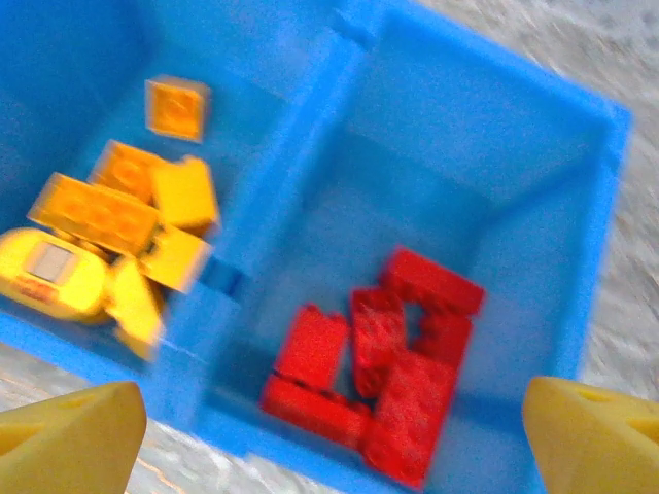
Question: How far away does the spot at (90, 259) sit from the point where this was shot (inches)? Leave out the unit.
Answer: 8.8

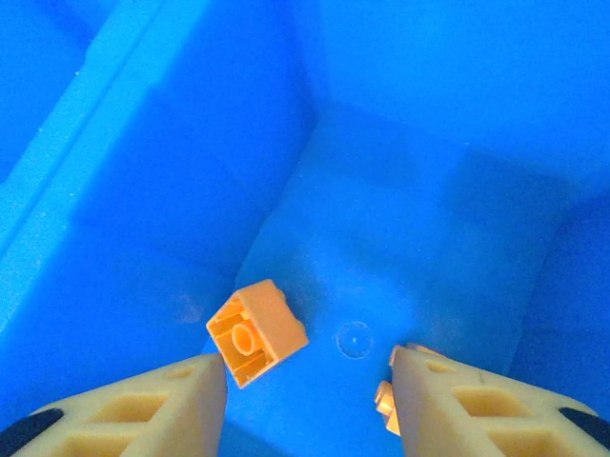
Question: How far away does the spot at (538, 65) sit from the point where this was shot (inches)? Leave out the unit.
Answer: 4.8

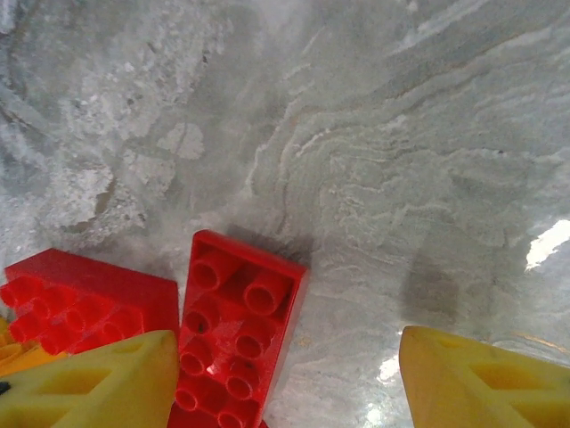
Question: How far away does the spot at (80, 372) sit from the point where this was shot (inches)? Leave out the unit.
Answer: 2.8

